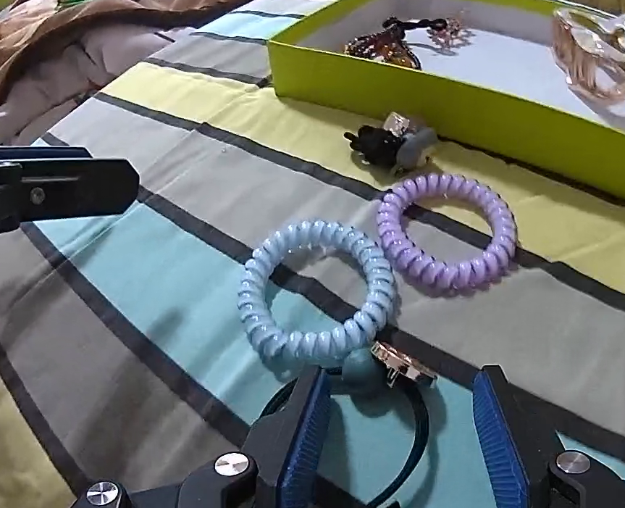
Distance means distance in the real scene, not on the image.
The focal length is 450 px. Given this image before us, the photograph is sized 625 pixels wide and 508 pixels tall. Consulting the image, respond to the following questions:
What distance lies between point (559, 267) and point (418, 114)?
0.313 ft

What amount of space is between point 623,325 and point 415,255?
0.250ft

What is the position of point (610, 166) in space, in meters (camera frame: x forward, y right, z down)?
(0.147, 0.117, -0.037)

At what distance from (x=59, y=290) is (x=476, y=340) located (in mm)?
172

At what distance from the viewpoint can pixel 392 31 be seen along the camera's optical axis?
9.96 inches

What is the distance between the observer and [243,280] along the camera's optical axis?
152 millimetres

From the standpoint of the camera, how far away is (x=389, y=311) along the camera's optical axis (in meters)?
0.139

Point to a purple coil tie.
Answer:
(446, 234)

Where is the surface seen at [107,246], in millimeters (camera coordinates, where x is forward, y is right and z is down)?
(188, -94, -4)

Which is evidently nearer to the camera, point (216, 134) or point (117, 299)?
point (117, 299)

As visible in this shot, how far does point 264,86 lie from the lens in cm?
25.9

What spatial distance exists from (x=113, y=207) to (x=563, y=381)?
155 mm

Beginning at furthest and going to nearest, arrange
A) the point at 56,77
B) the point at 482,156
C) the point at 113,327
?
the point at 56,77 > the point at 482,156 > the point at 113,327

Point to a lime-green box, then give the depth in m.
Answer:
[474, 120], 0.176 m

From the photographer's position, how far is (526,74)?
225mm

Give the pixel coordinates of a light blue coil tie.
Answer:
(317, 297)

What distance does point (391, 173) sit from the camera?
0.604 feet

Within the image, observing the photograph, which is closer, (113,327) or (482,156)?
(113,327)

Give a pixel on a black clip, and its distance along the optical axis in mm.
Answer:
(391, 140), 176 mm

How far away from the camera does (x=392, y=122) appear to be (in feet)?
0.628

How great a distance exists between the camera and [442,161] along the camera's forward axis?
0.604ft

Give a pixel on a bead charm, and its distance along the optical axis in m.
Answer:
(363, 372), 0.125 m
